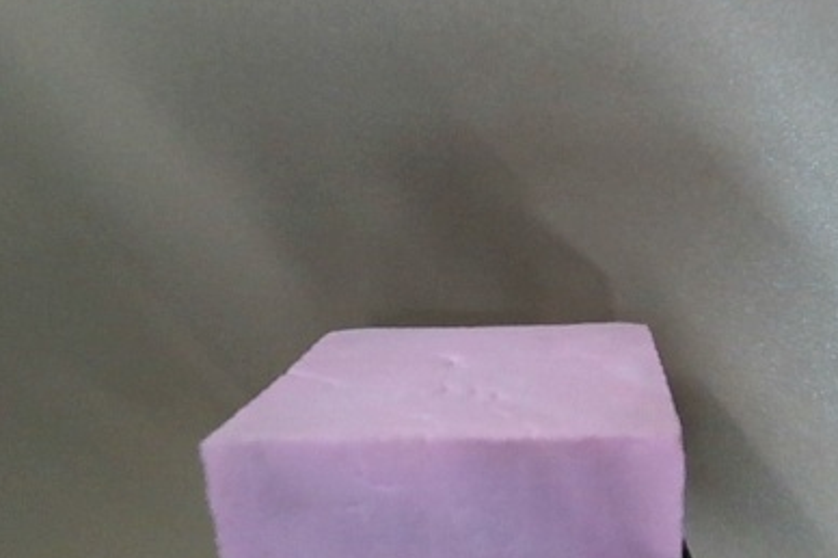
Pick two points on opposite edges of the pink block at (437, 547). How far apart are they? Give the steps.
True size ≈ 6.1 cm
Edges: (221, 552), (681, 542)
Size in pixels = sqrt((681 - 221)^2 + (552 - 542)^2) = 460 px
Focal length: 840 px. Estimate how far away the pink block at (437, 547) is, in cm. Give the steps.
Distance from the camera = focal length * true size / size in pixels = 840 * 6.1 / 460 = 11.1 cm
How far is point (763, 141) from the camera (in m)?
0.18
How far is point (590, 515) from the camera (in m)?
0.11
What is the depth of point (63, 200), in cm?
20.9
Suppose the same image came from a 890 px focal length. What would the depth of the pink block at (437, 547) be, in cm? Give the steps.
Distance from the camera = focal length * true size / size in pixels = 890 * 6.1 / 460 = 11.8 cm
